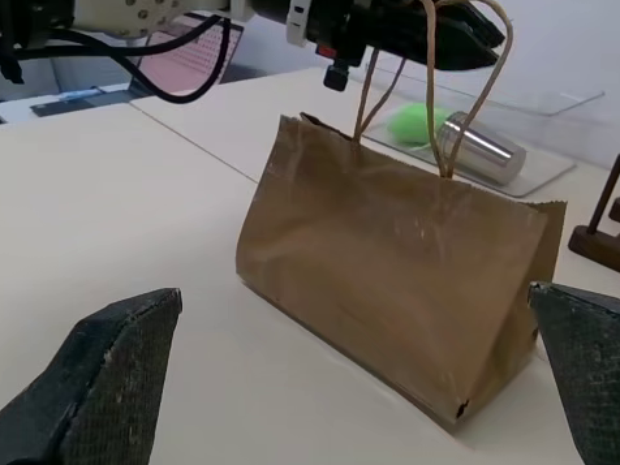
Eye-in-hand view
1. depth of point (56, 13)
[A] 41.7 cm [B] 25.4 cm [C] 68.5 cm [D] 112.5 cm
[B] 25.4 cm
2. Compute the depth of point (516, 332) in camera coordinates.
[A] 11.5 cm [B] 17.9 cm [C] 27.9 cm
[C] 27.9 cm
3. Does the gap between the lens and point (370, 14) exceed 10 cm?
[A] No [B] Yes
[B] Yes
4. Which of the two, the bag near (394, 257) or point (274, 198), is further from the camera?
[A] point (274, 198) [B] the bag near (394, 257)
[A] point (274, 198)
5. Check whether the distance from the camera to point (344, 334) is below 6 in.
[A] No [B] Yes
[A] No
